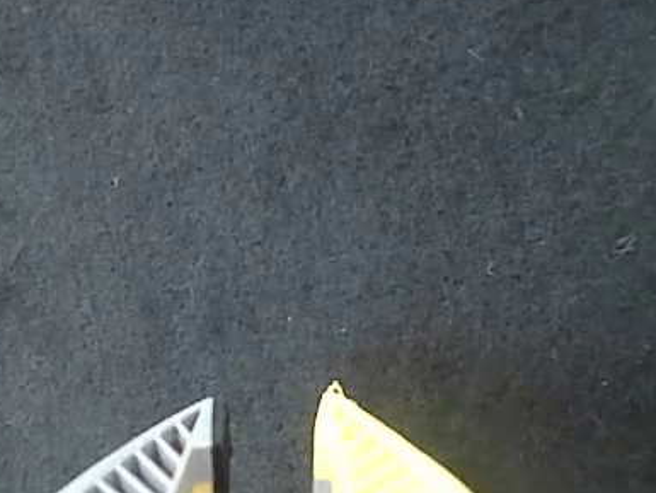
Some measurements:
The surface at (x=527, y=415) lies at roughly 5.8in from the camera.
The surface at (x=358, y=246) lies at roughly 6.5in from the camera.
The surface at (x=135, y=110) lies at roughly 7.5in from the camera.
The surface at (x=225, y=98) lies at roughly 7.3in from the camera.
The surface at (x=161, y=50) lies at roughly 7.6in from the camera.
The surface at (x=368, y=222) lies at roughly 6.5in from the camera.
